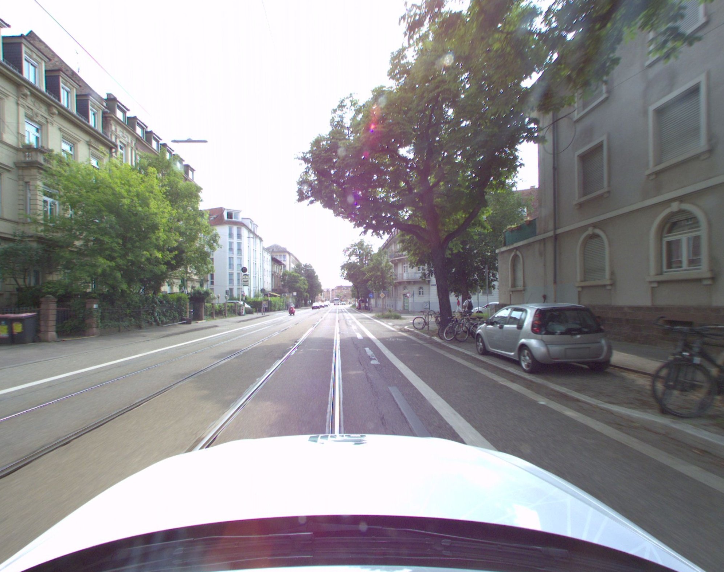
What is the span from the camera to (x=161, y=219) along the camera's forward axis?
1812 centimetres

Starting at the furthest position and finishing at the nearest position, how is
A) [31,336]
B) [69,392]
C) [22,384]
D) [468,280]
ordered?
[468,280], [31,336], [22,384], [69,392]

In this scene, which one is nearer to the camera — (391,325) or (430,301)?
(391,325)

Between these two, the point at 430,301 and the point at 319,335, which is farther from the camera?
the point at 430,301

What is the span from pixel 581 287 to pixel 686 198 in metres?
4.46

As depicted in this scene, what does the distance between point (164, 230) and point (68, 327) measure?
6395 mm

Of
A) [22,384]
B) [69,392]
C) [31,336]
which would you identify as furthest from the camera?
[31,336]

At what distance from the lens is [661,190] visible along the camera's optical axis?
10615mm

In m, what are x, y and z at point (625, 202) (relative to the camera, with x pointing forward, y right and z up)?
(11.88, 8.08, 2.55)

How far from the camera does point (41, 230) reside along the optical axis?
15309 mm

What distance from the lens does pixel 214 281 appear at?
61059 millimetres

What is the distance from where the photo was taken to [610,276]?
12.4 meters

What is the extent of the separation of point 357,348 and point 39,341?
1204 cm

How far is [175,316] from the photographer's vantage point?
23173 mm

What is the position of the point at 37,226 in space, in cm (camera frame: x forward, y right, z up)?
(1562, -1547, 281)

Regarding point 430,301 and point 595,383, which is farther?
point 430,301

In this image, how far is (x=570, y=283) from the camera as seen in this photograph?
47.2 feet

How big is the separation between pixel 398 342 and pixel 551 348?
644 centimetres

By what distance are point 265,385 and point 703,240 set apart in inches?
429

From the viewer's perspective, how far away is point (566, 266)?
576 inches

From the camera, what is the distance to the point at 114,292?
17.3 m

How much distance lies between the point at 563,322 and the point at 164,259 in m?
20.0

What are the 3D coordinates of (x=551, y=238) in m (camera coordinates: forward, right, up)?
(15.61, 7.80, 1.93)
